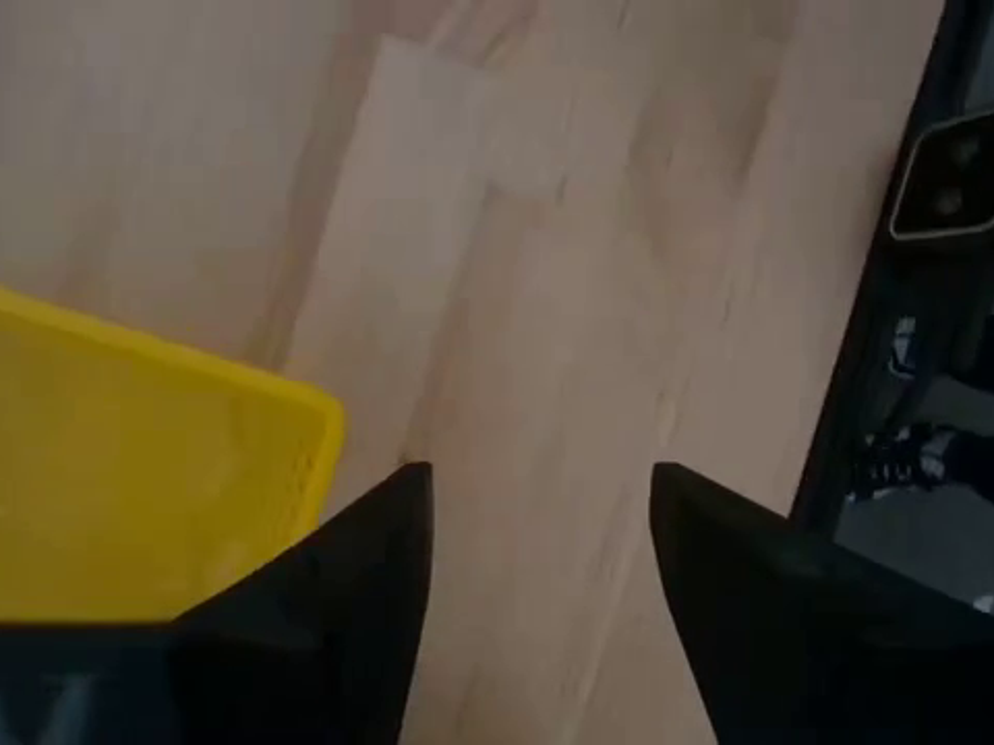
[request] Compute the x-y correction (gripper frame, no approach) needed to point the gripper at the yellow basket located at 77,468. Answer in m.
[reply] left: 0.142 m, down: 0.044 m
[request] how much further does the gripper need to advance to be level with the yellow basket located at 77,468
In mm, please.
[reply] roughly 93 mm
